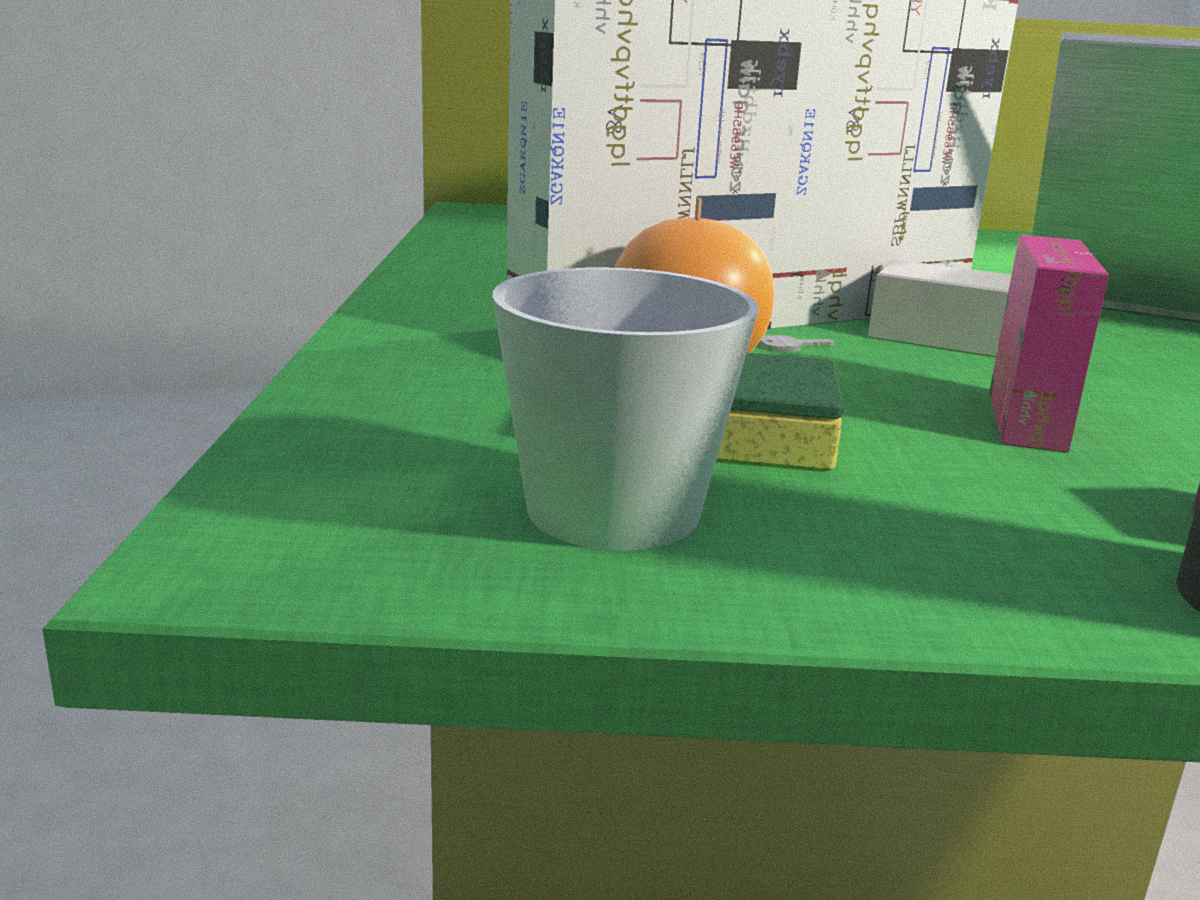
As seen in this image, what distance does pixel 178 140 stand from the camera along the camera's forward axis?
269.3 centimetres

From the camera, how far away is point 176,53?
2.622m

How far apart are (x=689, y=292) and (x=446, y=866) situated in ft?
3.402

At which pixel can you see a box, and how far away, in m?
(1046,342), 0.458 m

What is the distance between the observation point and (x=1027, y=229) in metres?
0.980

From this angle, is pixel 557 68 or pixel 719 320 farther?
pixel 557 68

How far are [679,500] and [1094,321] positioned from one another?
208mm

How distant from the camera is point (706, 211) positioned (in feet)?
1.922

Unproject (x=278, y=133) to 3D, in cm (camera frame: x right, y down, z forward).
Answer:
(-80.9, -79.7, 276.3)

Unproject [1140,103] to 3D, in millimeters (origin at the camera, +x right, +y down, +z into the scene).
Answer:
(295, -189, 599)

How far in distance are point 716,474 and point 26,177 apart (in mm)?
2680

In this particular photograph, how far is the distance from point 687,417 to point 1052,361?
0.199 meters

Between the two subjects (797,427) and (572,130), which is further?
(572,130)

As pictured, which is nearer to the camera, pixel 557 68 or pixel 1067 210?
pixel 557 68

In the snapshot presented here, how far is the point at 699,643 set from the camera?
1.039 ft

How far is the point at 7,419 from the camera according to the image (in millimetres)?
2659

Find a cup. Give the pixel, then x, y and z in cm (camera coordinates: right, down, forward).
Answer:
(620, 397), at (0.6, -1.6, 33.8)

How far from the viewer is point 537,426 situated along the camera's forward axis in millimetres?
356

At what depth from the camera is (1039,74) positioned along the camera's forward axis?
0.931 m
